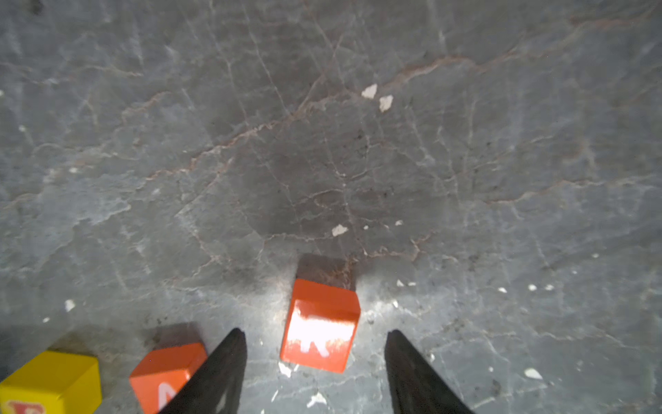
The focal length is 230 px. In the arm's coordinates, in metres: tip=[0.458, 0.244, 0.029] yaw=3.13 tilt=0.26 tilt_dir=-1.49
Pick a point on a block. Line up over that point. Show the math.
Block: at (325, 309)
Where the gripper would land: (320, 337)
Error right in the image ≈ 0.002 m
Error up in the image ≈ 0.011 m
Image right, in the arm's axes = (cos(yaw), sin(yaw)) = (cos(3.13), sin(3.13)) = (-1.000, 0.012)
Image up, in the arm's axes = (-sin(yaw), cos(yaw)) = (-0.012, -1.000)
Move = error right × image right + error up × image up = 0.002 × (-1.000, 0.012) + 0.011 × (-0.012, -1.000) = (-0.002, -0.011) m
New position = tip + move = (0.458, 0.244) + (-0.002, -0.011) = (0.456, 0.233) m
Distance to move = √((-0.002)² + (-0.011)²) = 0.011 m
Already lined up (within 0.02 m)? 0.011 < 0.02, so yes
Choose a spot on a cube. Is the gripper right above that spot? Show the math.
Cube: at (168, 367)
Where the gripper would land: (320, 337)
Error right in the image ≈ -0.070 m
Error up in the image ≈ -0.020 m
Image right, in the arm's axes = (cos(yaw), sin(yaw)) = (cos(3.13), sin(3.13)) = (-1.000, 0.012)
Image up, in the arm's axes = (-sin(yaw), cos(yaw)) = (-0.012, -1.000)
Move = error right × image right + error up × image up = -0.070 × (-1.000, 0.012) + (-0.020) × (-0.012, -1.000) = (0.070, 0.019) m
New position = tip + move = (0.458, 0.244) + (0.070, 0.019) = (0.528, 0.263) m
Distance to move = √(0.070² + 0.019²) = 0.073 m
Lined up (within 0.02 m)? 0.073 ≥ 0.02, so no
